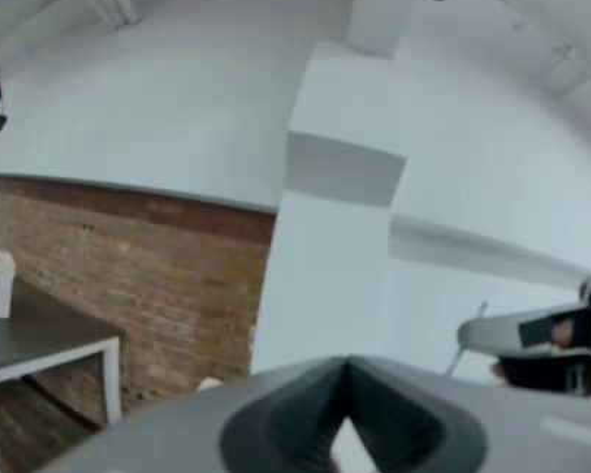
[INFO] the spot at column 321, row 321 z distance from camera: 702 millimeters.
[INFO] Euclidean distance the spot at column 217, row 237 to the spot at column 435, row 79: 1445 millimeters.
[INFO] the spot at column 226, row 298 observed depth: 930 millimeters.
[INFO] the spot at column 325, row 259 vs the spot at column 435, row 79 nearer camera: The spot at column 325, row 259.
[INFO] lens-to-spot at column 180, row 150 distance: 925 millimeters.
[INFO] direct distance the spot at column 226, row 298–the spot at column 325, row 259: 478 millimeters.
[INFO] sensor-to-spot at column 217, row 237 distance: 982 millimeters.
